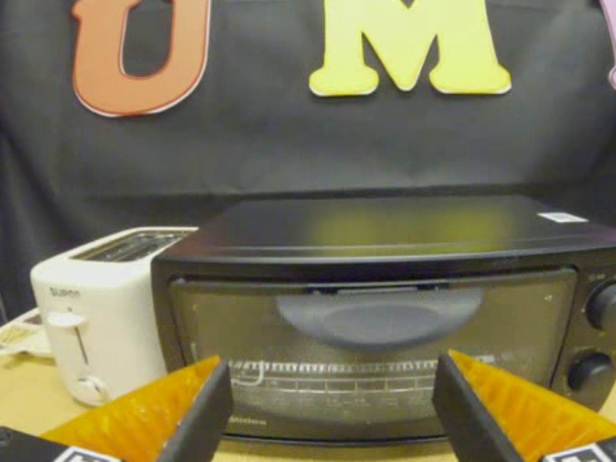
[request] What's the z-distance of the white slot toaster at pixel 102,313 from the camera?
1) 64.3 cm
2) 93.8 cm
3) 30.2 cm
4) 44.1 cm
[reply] 3) 30.2 cm
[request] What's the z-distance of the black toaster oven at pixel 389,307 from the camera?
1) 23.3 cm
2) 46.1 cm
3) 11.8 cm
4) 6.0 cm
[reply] 1) 23.3 cm
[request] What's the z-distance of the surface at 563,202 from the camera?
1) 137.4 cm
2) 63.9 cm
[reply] 2) 63.9 cm
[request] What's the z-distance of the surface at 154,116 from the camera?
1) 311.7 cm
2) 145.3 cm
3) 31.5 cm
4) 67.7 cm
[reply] 4) 67.7 cm
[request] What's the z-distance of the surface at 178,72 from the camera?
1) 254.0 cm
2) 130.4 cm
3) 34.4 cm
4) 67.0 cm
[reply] 4) 67.0 cm
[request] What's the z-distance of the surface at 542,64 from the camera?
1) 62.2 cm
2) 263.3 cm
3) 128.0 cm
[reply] 1) 62.2 cm
